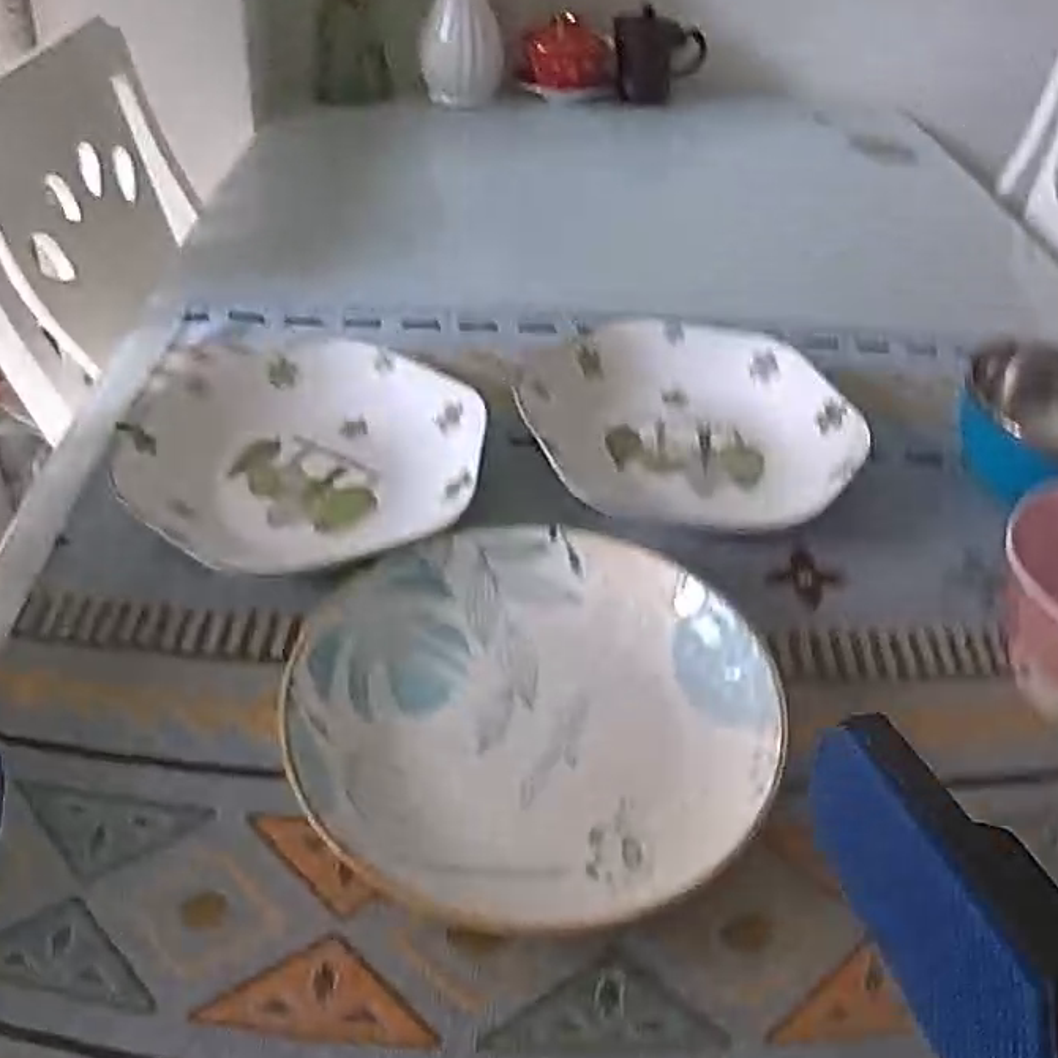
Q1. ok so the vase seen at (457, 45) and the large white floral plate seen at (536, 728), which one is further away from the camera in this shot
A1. The vase

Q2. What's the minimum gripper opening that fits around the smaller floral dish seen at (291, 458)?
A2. 18.8 centimetres

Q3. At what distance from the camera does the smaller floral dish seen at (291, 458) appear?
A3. 52.2 centimetres

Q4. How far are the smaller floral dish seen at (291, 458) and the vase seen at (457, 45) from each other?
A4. 64.7 centimetres

